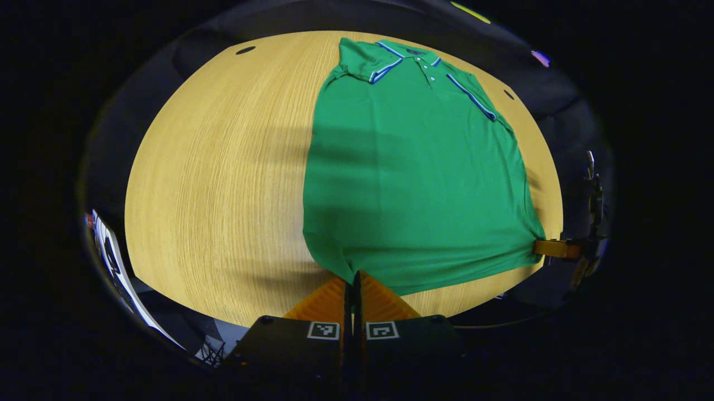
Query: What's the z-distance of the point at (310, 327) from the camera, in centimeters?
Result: Around 6.3 cm.
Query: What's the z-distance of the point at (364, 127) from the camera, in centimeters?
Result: Around 19.1 cm.
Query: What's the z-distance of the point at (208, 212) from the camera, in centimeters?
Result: Around 14.8 cm.
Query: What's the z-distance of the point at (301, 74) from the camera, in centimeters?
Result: Around 19.6 cm.
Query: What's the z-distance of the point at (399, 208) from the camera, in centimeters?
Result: Around 17.8 cm.
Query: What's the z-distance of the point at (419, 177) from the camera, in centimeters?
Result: Around 18.7 cm.
